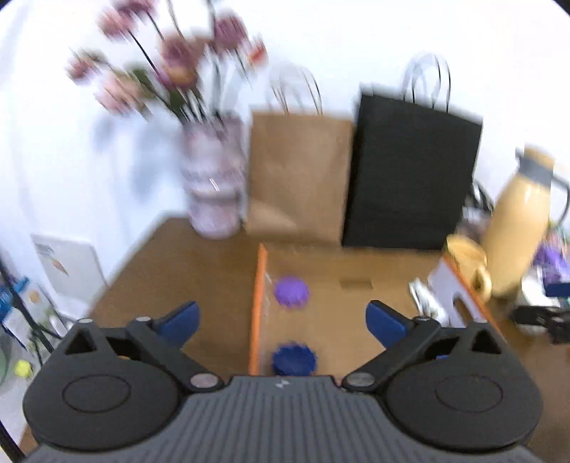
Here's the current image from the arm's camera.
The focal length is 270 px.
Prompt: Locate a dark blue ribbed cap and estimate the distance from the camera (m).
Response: 294,359, 0.299 m

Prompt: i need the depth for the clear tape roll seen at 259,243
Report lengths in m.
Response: This image doesn't seem to have a clear tape roll in it.

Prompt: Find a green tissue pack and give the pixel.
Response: I'd need a view that shows the green tissue pack, and this one doesn't.

